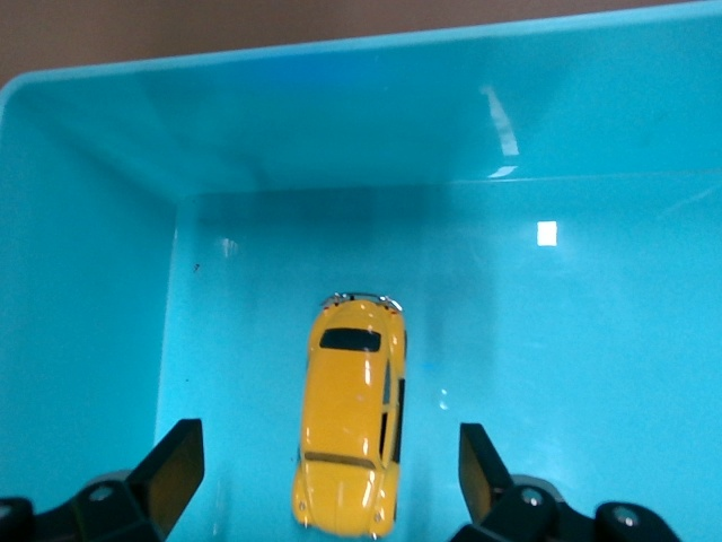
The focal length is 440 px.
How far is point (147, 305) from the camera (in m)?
0.23
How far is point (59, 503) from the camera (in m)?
0.18
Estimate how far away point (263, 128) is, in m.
0.19
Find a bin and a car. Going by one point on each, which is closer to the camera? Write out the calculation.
Bin: at (512, 180), depth ≈ 22.5 cm
Car: at (344, 496), depth ≈ 17.9 cm
Comparison: 17.9 < 22.5
Closer: car
